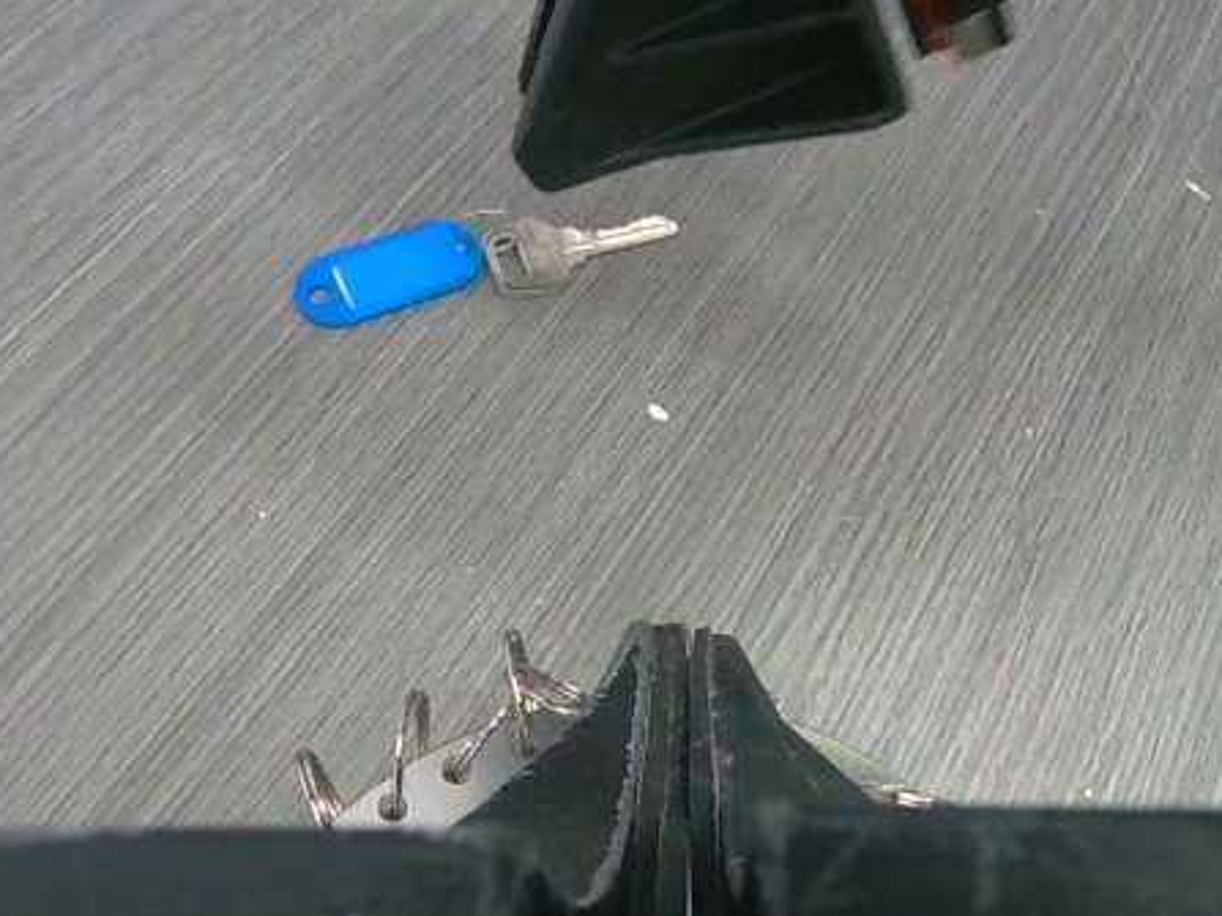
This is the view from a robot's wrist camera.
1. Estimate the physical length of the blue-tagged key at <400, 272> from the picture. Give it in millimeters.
48 millimeters
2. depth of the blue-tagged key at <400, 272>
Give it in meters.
0.273 meters
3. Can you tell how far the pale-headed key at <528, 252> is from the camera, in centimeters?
28.5 centimeters
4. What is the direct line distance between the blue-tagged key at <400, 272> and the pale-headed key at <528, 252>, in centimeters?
3.4 centimeters
